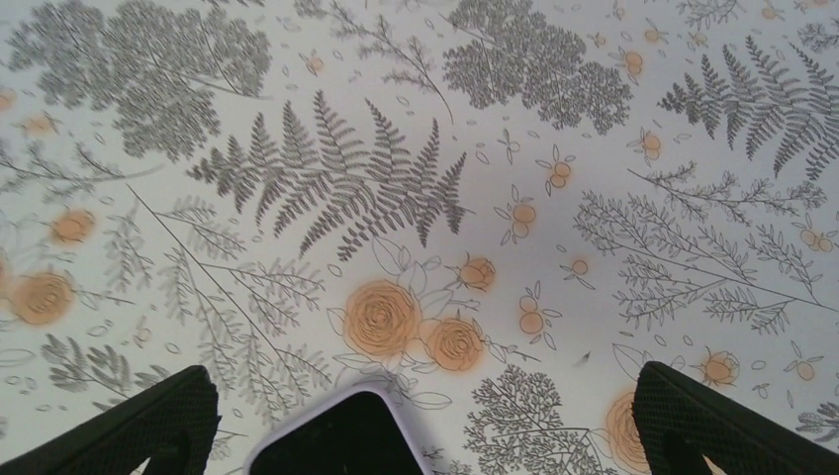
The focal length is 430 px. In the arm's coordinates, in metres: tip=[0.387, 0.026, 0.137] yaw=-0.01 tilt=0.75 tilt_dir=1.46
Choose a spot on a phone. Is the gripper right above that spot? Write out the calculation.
Phone: at (347, 439)
Spot straight below the gripper: (410, 382)
Gap right in the image ≈ -0.030 m
Gap up in the image ≈ -0.024 m
Image right, in the arm's axes = (cos(yaw), sin(yaw)) = (cos(-0.01), sin(-0.01)) = (1.000, -0.010)
Image up, in the arm's axes = (-sin(yaw), cos(yaw)) = (0.010, 1.000)
Move = gap right · image right + gap up · image up = -0.030 · (1.000, -0.010) + (-0.024) · (0.010, 1.000) = (-0.030, -0.024) m
Target = tip + move = (0.387, 0.026) + (-0.030, -0.024) = (0.357, 0.002) m
Length of the move = √((-0.030)² + (-0.024)²) = 0.038 m
Lined up (within 0.02 m)? 0.038 ≥ 0.02, so no
